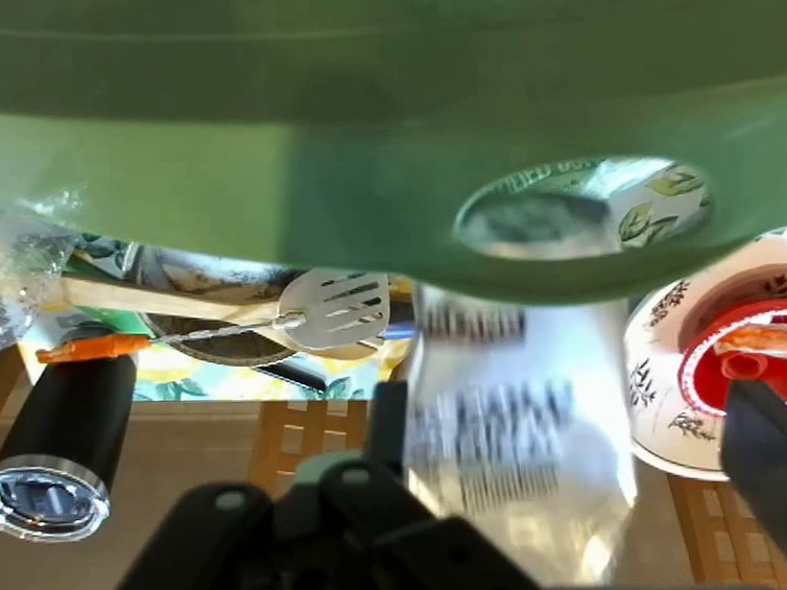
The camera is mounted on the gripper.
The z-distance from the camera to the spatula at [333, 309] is 605 millimetres.
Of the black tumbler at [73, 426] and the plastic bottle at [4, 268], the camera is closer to the plastic bottle.
